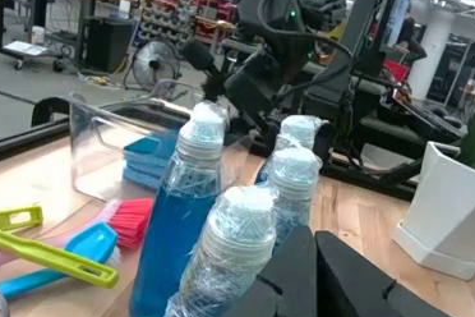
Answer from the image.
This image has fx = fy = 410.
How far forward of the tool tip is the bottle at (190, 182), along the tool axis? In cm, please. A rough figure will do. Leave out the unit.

17

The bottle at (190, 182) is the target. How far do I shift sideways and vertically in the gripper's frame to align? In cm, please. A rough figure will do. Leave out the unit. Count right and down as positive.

(-7, 5)

